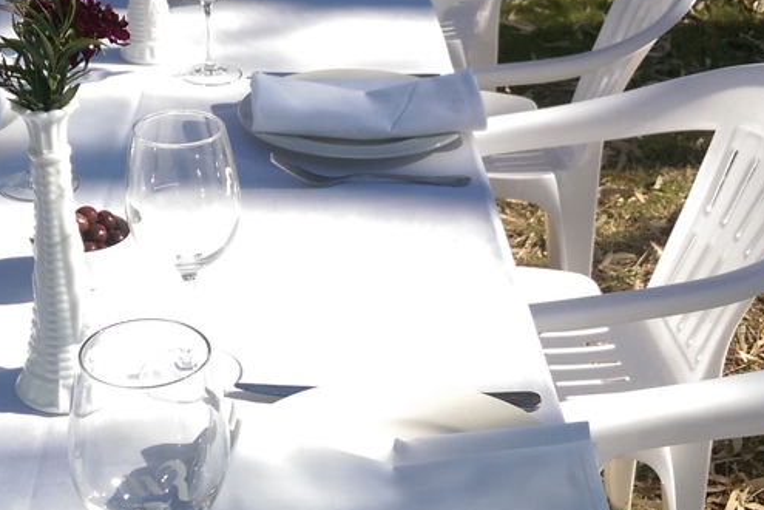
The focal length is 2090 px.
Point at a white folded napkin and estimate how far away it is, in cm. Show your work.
Position in the image: (419, 496)
Opposite edges: (219, 493), (607, 504)
Size in pixels = √((607 - 219)² + (504 - 493)²) = 388 px
Real size ≈ 22.0 cm
Depth = focal length · real size / size in pixels = 2090 · 22.0 / 388 = 118.5 cm
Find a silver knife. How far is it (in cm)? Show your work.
Position in the image: (304, 388)
Opposite edges: (227, 393), (539, 396)
Size in pixels = √((539 - 227)² + (396 - 393)²) = 312 px
Real size ≈ 19.8 cm
Depth = focal length · real size / size in pixels = 2090 · 19.8 / 312 = 132.6 cm
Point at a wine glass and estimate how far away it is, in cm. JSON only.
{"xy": [148, 493], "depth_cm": 106.6}
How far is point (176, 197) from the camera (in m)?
1.338
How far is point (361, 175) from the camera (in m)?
1.687
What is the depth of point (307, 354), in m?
1.394
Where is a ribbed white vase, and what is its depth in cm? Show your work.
Position in the image: (51, 269)
Opposite edges: (51, 411), (54, 113)
Size in pixels = √((54 - 51)² + (411 - 113)²) = 298 px
Real size ≈ 18.5 cm
Depth = focal length · real size / size in pixels = 2090 · 18.5 / 298 = 129.7 cm
